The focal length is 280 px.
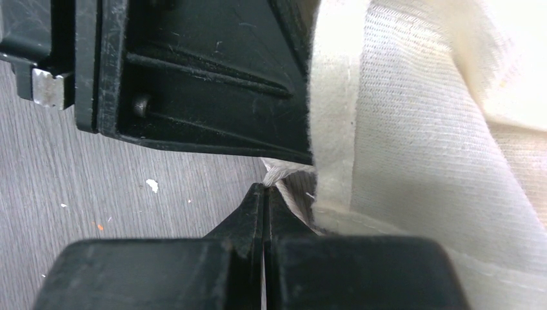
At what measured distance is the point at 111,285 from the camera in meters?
0.031

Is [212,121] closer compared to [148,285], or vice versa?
[148,285]

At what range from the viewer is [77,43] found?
0.065m

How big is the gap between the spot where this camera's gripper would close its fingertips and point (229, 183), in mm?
46

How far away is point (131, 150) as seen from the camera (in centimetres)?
18.8

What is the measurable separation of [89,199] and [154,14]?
0.528ft

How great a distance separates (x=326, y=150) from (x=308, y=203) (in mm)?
84

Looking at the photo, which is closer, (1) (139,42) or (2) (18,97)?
(1) (139,42)

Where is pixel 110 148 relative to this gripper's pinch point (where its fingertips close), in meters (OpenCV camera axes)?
(-0.105, -0.025, 0.039)

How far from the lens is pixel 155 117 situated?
0.087 meters

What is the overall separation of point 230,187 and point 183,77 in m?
0.113

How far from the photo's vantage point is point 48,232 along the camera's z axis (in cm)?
18.8

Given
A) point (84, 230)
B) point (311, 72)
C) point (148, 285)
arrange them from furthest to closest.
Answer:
1. point (84, 230)
2. point (311, 72)
3. point (148, 285)

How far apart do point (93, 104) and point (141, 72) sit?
0.051ft

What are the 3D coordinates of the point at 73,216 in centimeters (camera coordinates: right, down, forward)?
(-13.4, 3.9, 18.8)

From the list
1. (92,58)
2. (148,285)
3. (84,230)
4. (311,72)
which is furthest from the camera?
(84,230)

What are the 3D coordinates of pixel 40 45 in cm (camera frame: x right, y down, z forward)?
(-5.4, -2.6, 6.5)

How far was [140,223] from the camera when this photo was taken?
188mm

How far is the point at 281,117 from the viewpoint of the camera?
3.82 inches

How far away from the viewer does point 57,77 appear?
0.066 metres

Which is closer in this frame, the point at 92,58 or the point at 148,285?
the point at 148,285

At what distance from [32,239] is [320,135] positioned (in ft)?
0.690

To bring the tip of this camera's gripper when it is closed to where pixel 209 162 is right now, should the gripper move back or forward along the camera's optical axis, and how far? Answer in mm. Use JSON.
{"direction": "forward", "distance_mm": 39}

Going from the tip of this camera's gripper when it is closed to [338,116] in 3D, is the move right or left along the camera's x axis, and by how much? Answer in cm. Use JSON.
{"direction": "right", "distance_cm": 2.7}

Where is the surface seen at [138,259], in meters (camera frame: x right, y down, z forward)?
(-0.016, 0.012, 0.033)

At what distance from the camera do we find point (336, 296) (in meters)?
0.031

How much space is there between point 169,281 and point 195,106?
6.7cm
